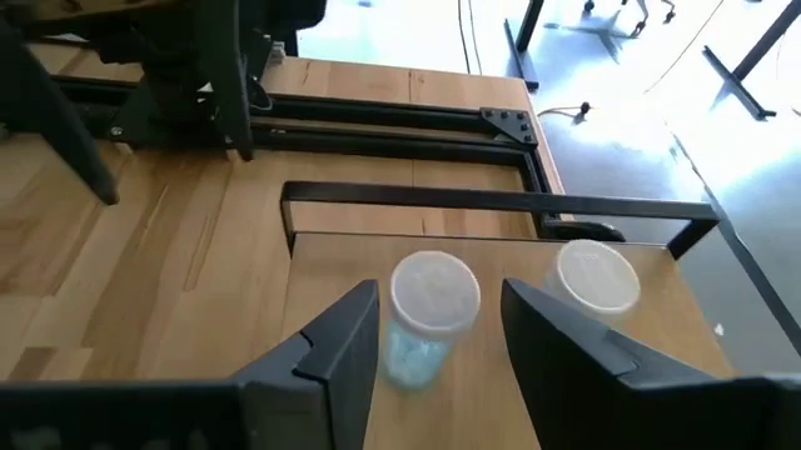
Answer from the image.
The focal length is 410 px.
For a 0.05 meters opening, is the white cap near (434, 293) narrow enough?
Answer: Yes
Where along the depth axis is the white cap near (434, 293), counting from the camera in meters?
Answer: 0.11 meters
